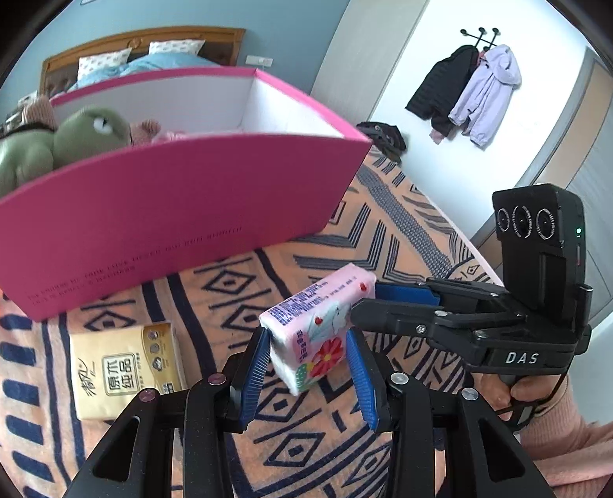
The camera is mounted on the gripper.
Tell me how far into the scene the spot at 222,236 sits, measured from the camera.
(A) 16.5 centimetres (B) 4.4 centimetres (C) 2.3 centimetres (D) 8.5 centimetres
A
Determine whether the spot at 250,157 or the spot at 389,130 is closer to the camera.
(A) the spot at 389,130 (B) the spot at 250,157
B
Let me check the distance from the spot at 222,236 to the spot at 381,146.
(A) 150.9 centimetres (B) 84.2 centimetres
A
